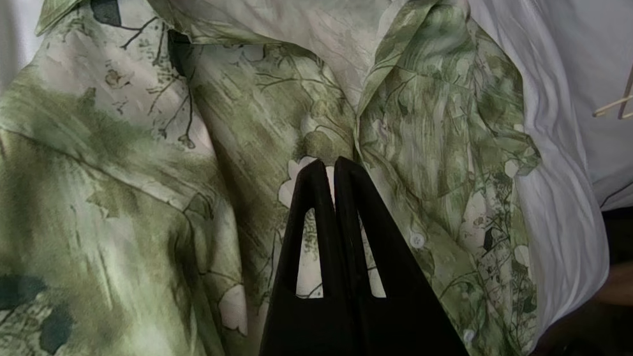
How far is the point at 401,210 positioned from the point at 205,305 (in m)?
0.187

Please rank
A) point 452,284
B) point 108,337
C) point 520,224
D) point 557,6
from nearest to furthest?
point 108,337 → point 452,284 → point 520,224 → point 557,6

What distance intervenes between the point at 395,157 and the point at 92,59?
24.7 cm

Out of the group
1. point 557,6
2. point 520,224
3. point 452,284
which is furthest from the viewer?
point 557,6

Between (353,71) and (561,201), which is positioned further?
(561,201)

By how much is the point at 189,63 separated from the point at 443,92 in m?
0.249

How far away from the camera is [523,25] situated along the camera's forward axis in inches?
22.06

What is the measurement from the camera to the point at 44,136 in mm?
197

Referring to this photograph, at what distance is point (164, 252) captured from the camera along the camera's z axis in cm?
20.2

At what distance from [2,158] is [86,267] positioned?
0.206ft

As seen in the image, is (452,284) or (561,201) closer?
(452,284)

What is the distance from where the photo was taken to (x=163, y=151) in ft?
0.790

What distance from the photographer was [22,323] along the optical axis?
7.03 inches

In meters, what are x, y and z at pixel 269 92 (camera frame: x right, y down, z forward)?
(-0.035, -0.062, 0.302)

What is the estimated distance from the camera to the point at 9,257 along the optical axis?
0.590 feet

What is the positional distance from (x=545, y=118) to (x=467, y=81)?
0.624 feet

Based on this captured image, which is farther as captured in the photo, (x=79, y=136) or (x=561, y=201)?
(x=561, y=201)

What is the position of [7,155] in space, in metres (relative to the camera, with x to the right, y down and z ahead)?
(-0.143, -0.011, 0.183)

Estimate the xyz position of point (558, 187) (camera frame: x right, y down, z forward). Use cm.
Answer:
(29.9, 1.3, 53.0)

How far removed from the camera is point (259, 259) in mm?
278

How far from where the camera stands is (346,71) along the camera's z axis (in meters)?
0.351

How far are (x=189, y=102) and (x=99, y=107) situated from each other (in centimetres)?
5.3

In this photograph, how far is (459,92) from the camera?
1.378 ft
